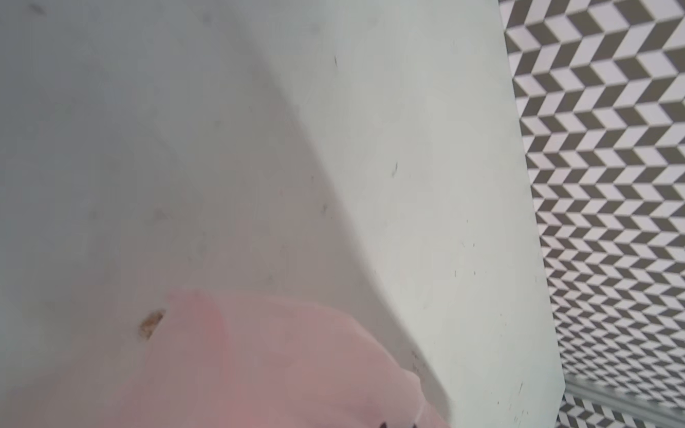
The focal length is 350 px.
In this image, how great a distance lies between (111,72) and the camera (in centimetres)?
13.6

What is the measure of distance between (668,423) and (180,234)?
0.954 m

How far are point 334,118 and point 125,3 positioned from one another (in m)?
0.101

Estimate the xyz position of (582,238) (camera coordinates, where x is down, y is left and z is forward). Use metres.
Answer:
(0.033, -0.360, 0.475)

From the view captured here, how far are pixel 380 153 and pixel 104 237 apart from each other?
0.157 meters

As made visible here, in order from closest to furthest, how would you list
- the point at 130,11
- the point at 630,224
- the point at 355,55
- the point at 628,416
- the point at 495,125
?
the point at 130,11
the point at 355,55
the point at 495,125
the point at 630,224
the point at 628,416

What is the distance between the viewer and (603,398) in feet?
2.269

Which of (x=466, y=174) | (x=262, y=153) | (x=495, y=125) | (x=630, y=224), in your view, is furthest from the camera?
(x=630, y=224)

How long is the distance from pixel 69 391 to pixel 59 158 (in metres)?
0.076

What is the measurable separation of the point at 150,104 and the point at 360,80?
0.389 ft

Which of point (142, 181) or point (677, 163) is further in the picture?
point (677, 163)

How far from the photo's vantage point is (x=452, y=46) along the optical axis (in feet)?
0.938

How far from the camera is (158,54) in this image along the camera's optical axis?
0.477ft

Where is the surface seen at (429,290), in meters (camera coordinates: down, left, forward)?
(0.063, -0.078, 0.291)

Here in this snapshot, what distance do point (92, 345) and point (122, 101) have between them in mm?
83

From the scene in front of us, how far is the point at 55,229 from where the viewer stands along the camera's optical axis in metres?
0.128

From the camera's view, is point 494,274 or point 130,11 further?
point 494,274

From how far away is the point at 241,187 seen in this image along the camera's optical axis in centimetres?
17.0

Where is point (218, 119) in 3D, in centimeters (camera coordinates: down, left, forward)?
(-3.8, 5.2, 16.2)

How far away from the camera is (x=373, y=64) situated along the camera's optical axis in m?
0.225

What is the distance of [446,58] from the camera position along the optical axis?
0.281 metres

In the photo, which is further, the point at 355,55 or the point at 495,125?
the point at 495,125

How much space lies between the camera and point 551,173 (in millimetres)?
438
